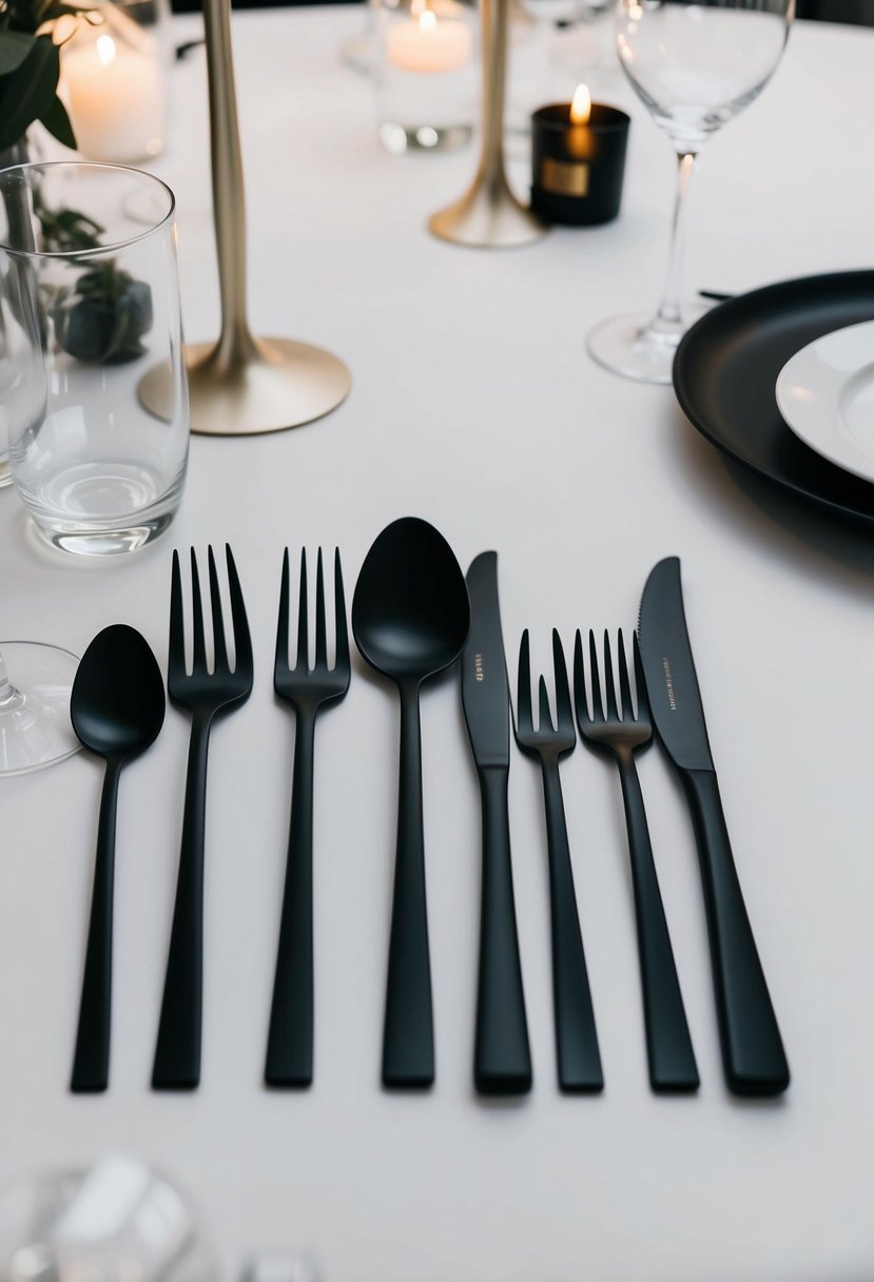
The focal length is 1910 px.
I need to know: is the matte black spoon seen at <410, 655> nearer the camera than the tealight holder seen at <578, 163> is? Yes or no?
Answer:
Yes.
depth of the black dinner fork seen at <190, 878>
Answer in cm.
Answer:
It's 55.8 centimetres away.
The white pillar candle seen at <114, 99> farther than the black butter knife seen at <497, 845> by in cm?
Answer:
The white pillar candle seen at <114, 99> is 46.0 centimetres farther back.
